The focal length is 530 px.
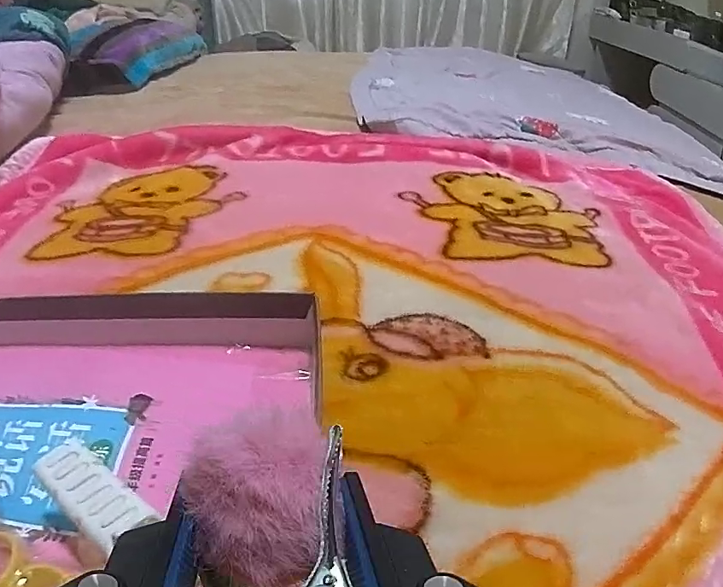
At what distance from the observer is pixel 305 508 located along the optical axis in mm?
96

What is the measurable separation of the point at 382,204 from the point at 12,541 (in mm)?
422

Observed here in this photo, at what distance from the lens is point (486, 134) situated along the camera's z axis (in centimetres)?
71.9

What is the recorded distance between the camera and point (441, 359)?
0.319m

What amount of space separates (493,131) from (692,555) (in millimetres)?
632

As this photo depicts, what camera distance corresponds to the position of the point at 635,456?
25.5 centimetres

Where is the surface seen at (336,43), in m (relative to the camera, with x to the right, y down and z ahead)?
(-0.078, -1.259, 2.420)

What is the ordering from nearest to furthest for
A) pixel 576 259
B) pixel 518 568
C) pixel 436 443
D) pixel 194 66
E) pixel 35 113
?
pixel 518 568 → pixel 436 443 → pixel 576 259 → pixel 35 113 → pixel 194 66

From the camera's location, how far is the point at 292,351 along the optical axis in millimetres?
314

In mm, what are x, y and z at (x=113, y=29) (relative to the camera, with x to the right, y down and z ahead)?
(-612, -727, 1152)

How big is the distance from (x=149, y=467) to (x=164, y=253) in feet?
0.746

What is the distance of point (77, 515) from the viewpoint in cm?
16.5

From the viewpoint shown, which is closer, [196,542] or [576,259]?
[196,542]

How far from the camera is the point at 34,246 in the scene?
16.94 inches

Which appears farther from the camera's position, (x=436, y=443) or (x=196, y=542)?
(x=436, y=443)

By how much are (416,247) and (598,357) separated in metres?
0.177

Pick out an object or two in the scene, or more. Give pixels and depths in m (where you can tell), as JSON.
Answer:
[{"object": "lilac sheet", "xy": [522, 97]}, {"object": "metal clasp", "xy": [327, 583], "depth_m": 0.083}]

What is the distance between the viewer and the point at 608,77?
247.9cm
